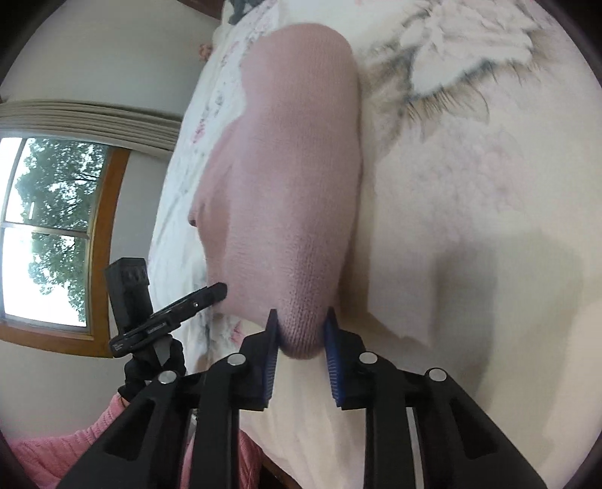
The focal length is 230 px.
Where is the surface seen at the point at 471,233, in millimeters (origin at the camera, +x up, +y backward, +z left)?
(11, -90, -83)

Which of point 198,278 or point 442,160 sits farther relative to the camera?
point 198,278

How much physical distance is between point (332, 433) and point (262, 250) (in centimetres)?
14.3

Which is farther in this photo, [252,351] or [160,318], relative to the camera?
[160,318]

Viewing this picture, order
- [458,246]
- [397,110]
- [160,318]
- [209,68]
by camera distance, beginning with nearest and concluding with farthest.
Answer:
[458,246], [397,110], [160,318], [209,68]

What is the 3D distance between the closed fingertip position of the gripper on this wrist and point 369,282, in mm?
44

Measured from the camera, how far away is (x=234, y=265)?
162 millimetres

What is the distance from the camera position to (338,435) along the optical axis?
128 mm

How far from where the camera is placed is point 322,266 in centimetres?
11.5

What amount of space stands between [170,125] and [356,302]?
5.310 ft

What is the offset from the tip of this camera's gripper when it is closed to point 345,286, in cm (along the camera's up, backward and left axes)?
(1.6, -1.5, -2.7)

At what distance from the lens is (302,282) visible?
11.2cm

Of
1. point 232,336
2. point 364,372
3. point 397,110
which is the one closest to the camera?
point 364,372

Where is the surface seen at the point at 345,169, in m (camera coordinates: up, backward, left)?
(0.053, -0.134, -0.027)

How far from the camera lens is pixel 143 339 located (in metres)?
0.191

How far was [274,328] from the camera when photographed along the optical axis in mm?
103

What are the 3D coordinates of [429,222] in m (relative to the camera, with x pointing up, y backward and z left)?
(0.017, -0.108, -0.068)

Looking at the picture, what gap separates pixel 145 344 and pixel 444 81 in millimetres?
346

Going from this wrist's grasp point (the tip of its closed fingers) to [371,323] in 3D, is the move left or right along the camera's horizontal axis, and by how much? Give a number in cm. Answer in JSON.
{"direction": "right", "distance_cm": 4.0}

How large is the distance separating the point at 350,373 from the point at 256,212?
109 millimetres

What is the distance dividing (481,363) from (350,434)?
0.328 feet

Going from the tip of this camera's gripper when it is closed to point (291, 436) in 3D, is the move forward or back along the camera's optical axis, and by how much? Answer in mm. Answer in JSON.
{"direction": "forward", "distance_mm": 39}

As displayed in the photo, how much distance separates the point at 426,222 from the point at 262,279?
0.098 metres

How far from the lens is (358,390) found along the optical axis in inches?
2.57

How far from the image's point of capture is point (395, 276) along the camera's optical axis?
121 mm

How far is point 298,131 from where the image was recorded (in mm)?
133

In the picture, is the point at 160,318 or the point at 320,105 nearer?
the point at 320,105
